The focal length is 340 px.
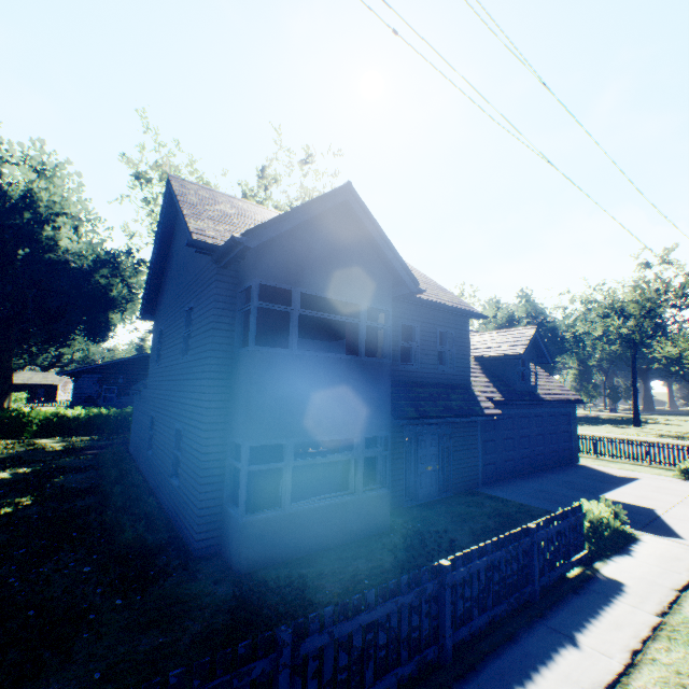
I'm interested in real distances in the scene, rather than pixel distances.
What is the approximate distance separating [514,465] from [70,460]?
20.8m

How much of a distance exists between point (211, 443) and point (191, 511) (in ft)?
5.70

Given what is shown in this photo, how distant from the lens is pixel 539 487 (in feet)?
45.4

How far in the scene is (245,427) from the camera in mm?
7211

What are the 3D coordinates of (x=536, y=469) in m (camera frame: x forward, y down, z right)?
(16.45, 5.99, 9.18)

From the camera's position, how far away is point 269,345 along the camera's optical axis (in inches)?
318

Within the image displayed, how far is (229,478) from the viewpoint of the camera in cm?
790

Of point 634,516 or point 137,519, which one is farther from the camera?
point 634,516

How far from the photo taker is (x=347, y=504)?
27.8ft

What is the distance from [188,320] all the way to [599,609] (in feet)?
38.0

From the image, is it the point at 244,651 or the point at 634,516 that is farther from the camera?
the point at 634,516

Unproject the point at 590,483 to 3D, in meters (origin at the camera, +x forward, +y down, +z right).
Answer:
(14.55, 5.89, 10.39)

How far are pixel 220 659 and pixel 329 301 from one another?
9.99m

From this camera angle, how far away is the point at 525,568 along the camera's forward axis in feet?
20.2

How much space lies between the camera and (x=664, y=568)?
23.8 feet

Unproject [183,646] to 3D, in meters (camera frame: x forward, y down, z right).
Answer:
(4.90, 4.30, -2.29)

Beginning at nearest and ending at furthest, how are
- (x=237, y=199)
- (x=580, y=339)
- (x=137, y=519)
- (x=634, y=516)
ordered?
(x=137, y=519), (x=634, y=516), (x=237, y=199), (x=580, y=339)

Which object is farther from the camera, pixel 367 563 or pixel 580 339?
pixel 580 339

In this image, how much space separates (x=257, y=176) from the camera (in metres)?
31.5

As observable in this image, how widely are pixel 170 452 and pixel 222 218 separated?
286 inches

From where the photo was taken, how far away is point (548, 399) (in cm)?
1722

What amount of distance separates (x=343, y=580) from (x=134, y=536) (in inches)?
184

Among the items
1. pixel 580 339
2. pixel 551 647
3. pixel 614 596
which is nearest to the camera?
pixel 551 647
